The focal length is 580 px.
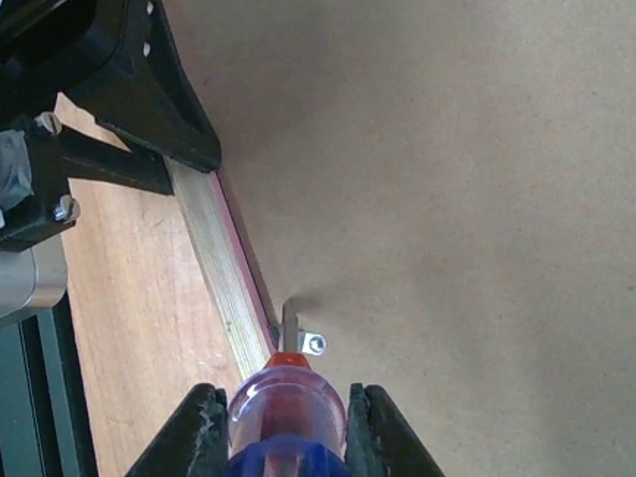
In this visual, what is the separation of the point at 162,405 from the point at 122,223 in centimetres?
7.8

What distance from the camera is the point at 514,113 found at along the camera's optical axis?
20.7cm

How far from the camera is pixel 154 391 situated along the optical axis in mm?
236

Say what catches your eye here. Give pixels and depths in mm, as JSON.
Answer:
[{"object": "retaining clip", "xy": [306, 335], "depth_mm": 220}, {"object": "blue-handled screwdriver", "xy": [288, 470], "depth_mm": 72}]

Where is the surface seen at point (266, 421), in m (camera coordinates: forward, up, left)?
(0.085, -0.027, 0.008)

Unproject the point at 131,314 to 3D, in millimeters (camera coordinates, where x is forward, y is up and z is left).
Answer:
(239, -32, 79)

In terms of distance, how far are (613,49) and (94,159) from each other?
179 mm

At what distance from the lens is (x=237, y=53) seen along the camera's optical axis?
22.9 cm

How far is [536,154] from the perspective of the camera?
20.6 cm

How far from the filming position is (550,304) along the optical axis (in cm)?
20.5

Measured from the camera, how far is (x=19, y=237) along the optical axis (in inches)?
4.10

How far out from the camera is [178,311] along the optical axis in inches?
9.25

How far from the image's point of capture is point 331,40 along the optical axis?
22.1 centimetres

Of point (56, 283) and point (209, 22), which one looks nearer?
point (56, 283)

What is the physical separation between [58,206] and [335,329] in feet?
0.441

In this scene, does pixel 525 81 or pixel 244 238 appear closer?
pixel 525 81

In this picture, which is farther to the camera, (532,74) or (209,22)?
(209,22)

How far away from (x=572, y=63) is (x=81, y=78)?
163mm
